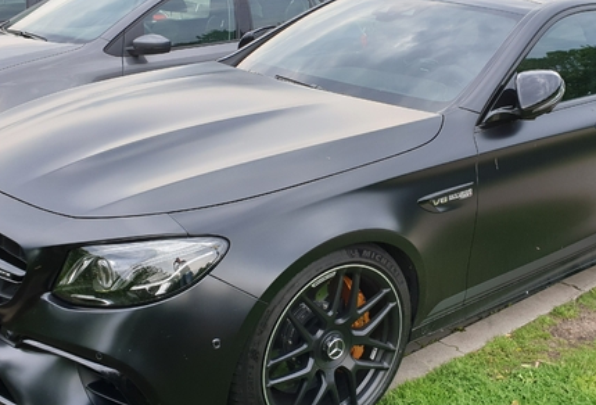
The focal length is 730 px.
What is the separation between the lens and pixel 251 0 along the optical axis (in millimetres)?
6045

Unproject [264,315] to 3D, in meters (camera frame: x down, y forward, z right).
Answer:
(0.36, 2.31, -0.11)

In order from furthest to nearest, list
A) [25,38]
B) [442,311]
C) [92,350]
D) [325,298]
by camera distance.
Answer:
1. [25,38]
2. [442,311]
3. [325,298]
4. [92,350]

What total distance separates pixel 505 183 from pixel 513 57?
1.86 feet

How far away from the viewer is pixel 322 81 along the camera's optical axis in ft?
11.1

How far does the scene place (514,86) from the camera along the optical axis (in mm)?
3032

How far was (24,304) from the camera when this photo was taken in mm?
2255

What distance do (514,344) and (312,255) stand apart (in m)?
1.54

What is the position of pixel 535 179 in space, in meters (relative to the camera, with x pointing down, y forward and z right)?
(-0.10, 3.18, 1.05)

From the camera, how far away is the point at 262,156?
252cm

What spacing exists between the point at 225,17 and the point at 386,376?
3.85m

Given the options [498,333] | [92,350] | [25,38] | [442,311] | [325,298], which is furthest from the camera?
[25,38]

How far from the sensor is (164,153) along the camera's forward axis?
8.42 ft

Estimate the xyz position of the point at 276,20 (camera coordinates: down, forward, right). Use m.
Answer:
(-1.55, 6.20, -0.18)

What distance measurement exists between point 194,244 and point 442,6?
79.3 inches

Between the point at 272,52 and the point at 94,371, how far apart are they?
84.3 inches

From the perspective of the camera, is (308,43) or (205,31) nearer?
(308,43)

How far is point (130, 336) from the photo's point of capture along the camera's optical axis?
7.07ft

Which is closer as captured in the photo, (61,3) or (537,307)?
(537,307)

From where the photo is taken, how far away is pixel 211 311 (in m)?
2.21

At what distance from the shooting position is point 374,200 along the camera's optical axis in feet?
8.45

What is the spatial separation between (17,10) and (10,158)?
4.88m

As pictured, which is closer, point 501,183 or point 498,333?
point 501,183
